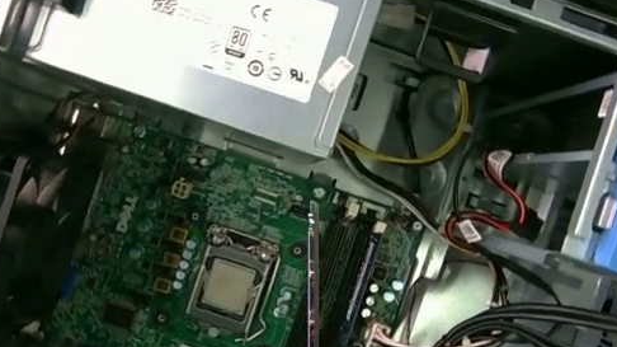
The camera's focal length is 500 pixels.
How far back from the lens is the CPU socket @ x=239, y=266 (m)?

0.345

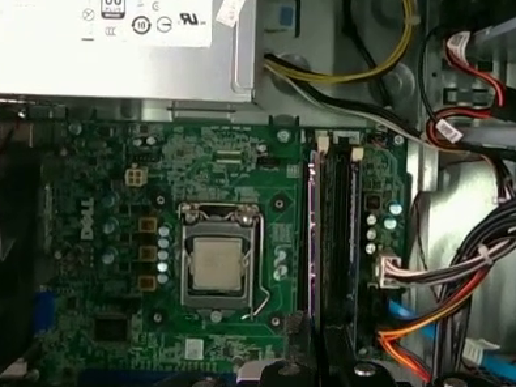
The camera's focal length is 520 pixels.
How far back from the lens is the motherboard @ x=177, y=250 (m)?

0.325

